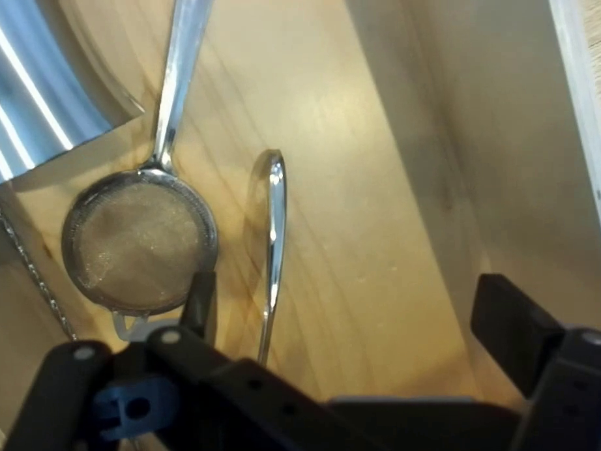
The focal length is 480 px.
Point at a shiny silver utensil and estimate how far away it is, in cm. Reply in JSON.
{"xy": [276, 242], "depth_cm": 26.0}
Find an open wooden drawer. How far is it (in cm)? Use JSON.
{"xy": [590, 163], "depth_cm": 19.7}
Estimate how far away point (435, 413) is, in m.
0.092
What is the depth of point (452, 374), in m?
0.311
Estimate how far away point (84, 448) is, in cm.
8.1
